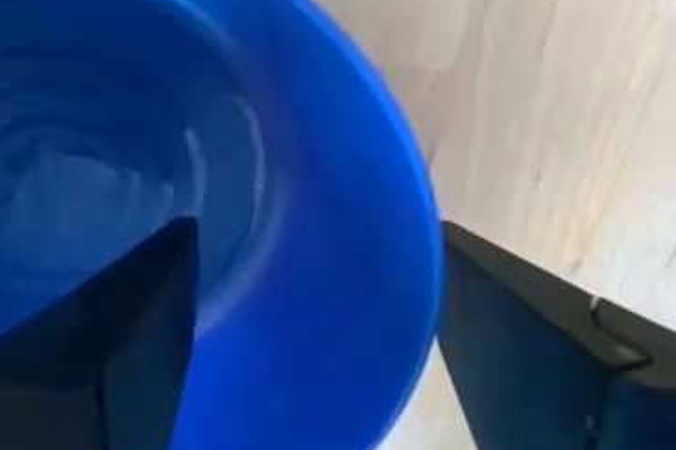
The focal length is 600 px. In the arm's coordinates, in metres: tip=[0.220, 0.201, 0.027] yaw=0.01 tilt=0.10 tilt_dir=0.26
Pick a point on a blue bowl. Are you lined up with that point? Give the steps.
Blue bowl: at (0, 72)
Where the gripper would land: (321, 257)
Gap right in the picture ≈ -0.060 m
Gap up in the picture ≈ 0.031 m
Picture right, in the arm's axes = (cos(yaw), sin(yaw)) = (cos(0.01), sin(0.01)) = (1.000, 0.010)
Picture up, in the arm's axes = (-sin(yaw), cos(yaw)) = (-0.010, 1.000)
Move = gap right × picture right + gap up × picture up = -0.060 × (1.000, 0.010) + 0.031 × (-0.010, 1.000) = (-0.060, 0.030) m
New position = tip + move = (0.220, 0.201) + (-0.060, 0.030) = (0.160, 0.231) m
Length of the move = √((-0.060)² + 0.030²) = 0.067 m
Lined up (within 0.02 m)? 0.067 ≥ 0.02, so no
